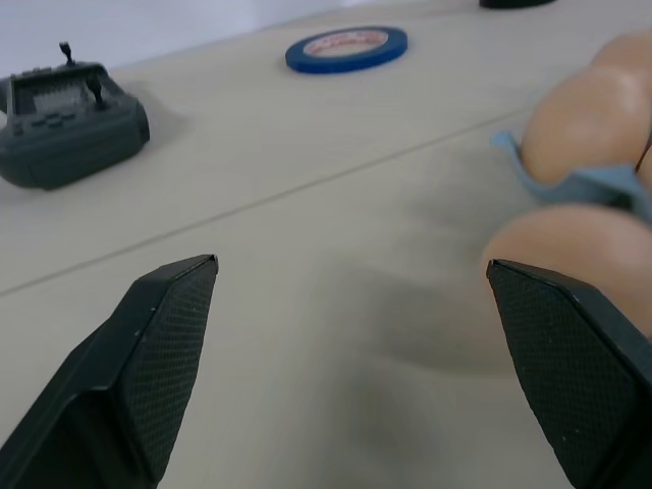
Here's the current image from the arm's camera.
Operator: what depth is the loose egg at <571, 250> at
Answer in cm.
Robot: About 10.9 cm from the camera.
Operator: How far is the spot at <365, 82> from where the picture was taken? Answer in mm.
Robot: It's roughly 351 mm from the lens.
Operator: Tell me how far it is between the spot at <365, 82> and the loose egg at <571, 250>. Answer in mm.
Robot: Looks like 284 mm.
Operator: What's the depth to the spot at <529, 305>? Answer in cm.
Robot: About 8.3 cm from the camera.
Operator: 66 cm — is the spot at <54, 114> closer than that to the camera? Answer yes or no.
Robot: Yes.
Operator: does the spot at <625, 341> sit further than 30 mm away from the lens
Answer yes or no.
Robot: Yes.
